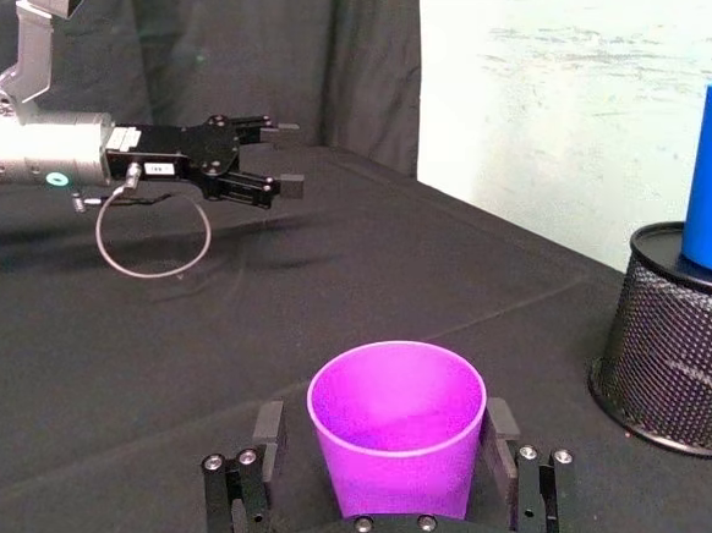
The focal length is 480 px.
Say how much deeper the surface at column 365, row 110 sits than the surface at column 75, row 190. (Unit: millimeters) 514
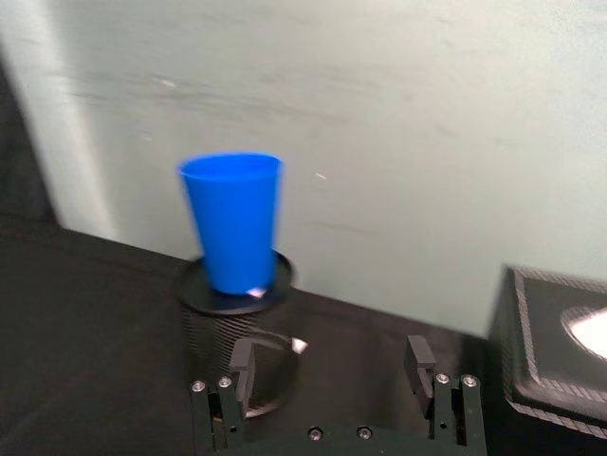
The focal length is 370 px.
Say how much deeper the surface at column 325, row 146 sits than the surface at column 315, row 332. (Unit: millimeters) 267
